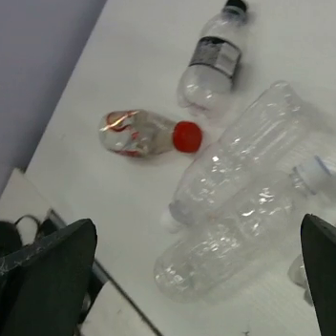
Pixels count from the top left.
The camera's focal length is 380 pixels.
Query: Estimate the left/right move needed to align the gripper with the dark-capped bottle located at (211, 63).
Result: Right 7 mm.
Query: What distance along the pointing axis separates the jaws from the dark-capped bottle located at (211, 63)?
Options: 298 mm | 182 mm
Result: 298 mm
